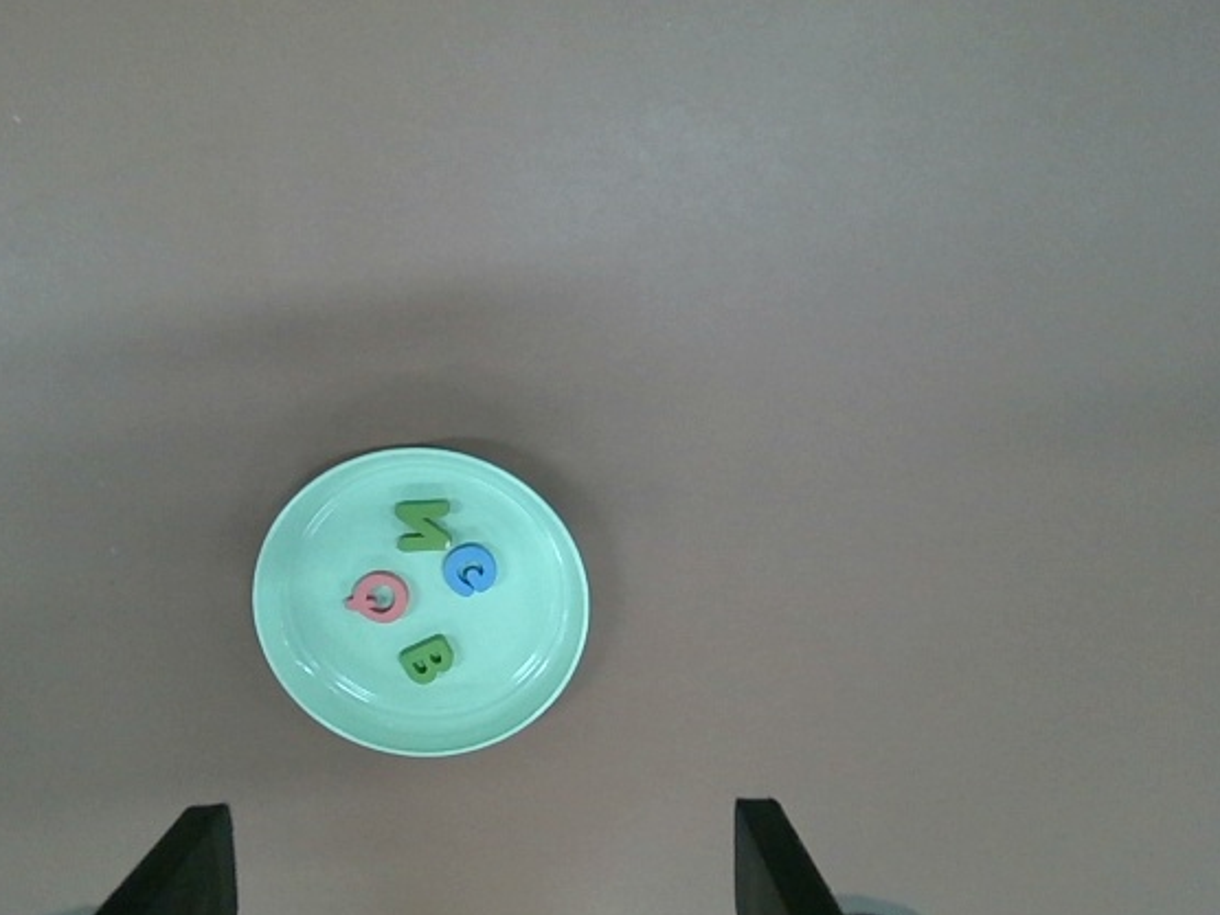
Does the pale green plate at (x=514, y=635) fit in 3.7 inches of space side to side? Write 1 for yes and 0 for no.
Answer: 0
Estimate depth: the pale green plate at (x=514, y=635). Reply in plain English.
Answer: The depth is 20.9 inches.
